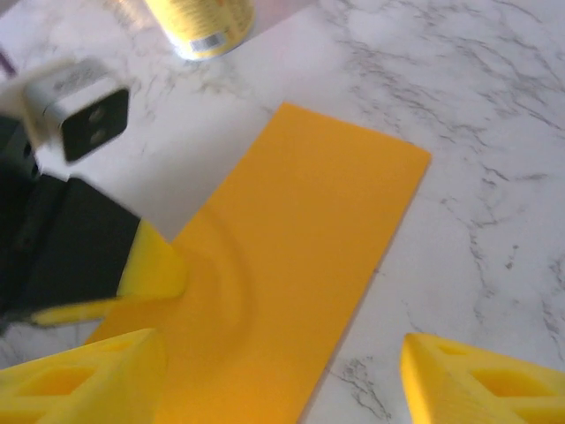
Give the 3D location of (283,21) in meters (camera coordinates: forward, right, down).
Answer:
(0.276, 0.001, -0.154)

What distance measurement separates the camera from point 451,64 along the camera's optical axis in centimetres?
21.7

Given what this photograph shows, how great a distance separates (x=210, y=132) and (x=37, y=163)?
117 millimetres

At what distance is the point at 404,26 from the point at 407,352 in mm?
232

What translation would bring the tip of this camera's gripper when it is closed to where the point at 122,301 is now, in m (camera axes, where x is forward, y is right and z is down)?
(0.052, -0.068, 0.000)

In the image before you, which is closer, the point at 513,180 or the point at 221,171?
the point at 513,180

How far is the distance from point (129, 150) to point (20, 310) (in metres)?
0.16

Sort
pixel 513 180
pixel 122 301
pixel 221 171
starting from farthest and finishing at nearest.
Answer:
pixel 221 171, pixel 513 180, pixel 122 301

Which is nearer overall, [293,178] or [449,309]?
[449,309]

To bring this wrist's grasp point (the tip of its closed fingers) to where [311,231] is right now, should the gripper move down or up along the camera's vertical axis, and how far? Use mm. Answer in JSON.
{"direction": "up", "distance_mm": 27}

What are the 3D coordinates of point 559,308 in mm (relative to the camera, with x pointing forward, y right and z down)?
(149, 120, 41)

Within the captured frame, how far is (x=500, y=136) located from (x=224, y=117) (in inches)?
6.83

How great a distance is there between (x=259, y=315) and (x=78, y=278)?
3.41 inches

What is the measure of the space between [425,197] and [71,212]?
16.9 cm

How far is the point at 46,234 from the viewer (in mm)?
137

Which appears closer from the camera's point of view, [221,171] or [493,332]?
[493,332]

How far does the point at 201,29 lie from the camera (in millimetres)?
257

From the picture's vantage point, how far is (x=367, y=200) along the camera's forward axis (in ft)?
0.63

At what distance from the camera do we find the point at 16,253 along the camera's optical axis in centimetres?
13.3

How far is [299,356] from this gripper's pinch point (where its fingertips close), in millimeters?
82

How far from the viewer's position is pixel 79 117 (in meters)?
0.17

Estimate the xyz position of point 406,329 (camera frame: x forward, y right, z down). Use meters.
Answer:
(0.161, 0.058, 0.053)

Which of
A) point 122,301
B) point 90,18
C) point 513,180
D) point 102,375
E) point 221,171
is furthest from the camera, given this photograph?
point 90,18

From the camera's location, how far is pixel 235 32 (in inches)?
10.58

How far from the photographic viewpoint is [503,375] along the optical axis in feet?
0.23

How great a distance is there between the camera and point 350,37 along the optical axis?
0.819ft

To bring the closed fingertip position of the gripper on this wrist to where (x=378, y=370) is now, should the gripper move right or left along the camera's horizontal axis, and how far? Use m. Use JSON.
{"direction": "right", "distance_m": 0.043}
